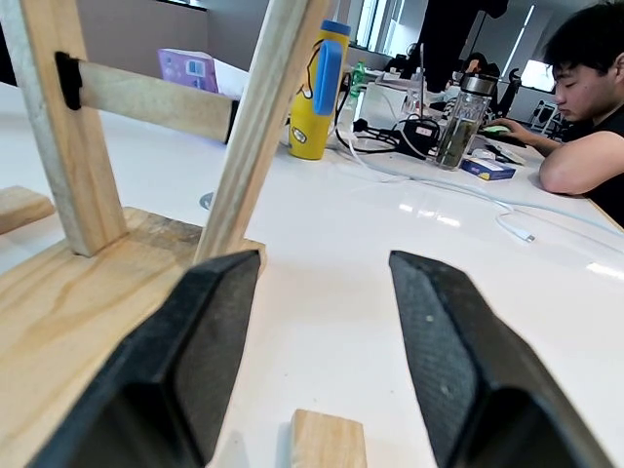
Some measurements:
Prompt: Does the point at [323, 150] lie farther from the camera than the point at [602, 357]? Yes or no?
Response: Yes

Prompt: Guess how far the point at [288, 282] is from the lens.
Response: 25.8 cm

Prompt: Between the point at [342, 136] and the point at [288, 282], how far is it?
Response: 50.5 cm

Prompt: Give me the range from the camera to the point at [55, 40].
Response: 16.1 cm

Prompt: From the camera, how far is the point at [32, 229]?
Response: 25.1 cm

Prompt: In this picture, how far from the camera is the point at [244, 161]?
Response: 16.4 cm

